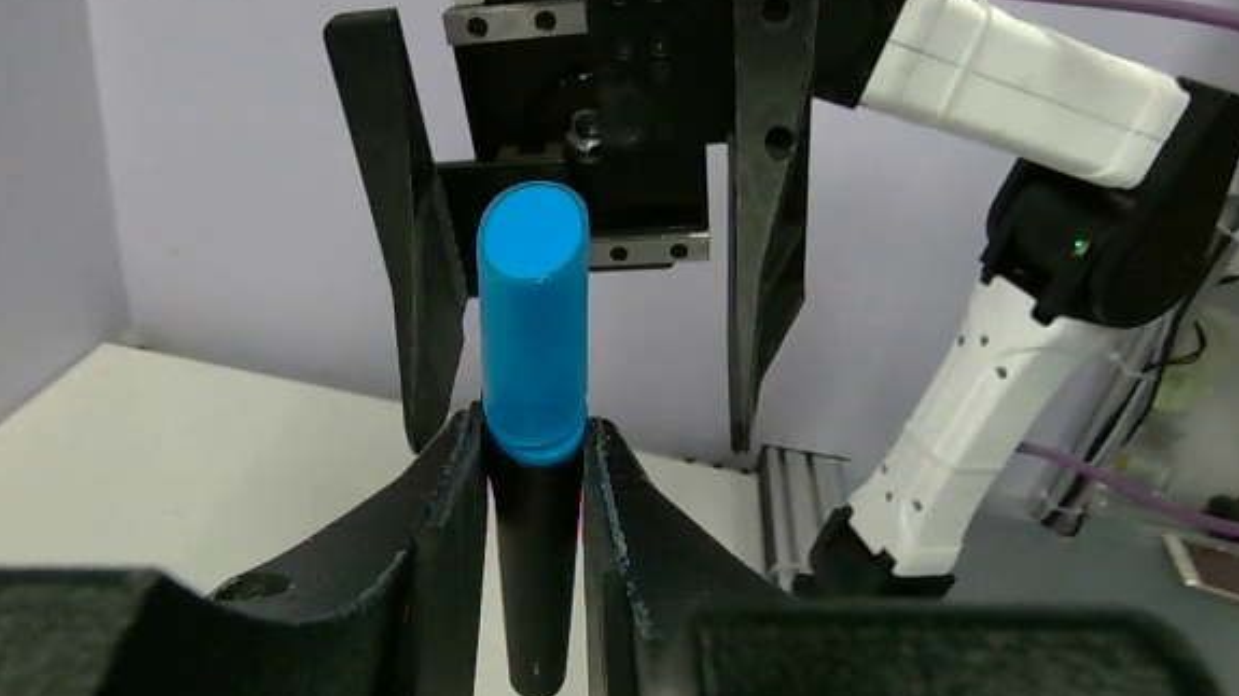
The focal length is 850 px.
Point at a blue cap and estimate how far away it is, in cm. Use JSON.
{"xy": [535, 231], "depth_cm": 11.5}
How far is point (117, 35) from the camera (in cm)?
78.6
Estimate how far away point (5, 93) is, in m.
0.700
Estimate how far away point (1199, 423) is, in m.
0.865
